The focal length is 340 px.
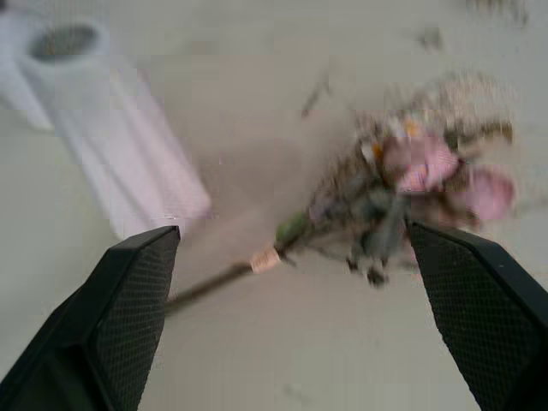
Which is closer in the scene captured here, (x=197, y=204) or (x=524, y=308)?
(x=524, y=308)

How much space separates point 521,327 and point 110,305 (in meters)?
0.075

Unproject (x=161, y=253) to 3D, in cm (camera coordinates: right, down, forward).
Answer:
(-2.8, 1.2, 8.7)

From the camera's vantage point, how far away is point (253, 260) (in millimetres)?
239

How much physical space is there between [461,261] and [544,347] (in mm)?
24

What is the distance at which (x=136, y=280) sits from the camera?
0.071 meters

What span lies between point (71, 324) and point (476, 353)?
0.081m

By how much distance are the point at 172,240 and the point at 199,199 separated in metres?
0.138

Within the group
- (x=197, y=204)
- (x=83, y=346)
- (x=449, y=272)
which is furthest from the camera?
(x=197, y=204)

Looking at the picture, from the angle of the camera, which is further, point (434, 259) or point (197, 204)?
point (197, 204)

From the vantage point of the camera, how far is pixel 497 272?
0.219ft

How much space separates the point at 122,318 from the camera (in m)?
0.065

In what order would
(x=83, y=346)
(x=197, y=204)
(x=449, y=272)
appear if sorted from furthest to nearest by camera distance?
(x=197, y=204) → (x=449, y=272) → (x=83, y=346)

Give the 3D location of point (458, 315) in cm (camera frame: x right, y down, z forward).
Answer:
(4.4, 2.6, 7.8)

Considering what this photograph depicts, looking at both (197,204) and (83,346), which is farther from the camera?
(197,204)

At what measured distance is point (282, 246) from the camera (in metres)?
0.236

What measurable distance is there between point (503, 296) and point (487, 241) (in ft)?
0.057

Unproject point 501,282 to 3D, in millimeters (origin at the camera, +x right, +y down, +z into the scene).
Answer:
(45, 15, 65)

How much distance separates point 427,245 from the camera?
0.093 m

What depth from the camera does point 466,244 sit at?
0.076 meters

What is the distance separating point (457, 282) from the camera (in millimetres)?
78

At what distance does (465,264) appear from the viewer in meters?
0.075
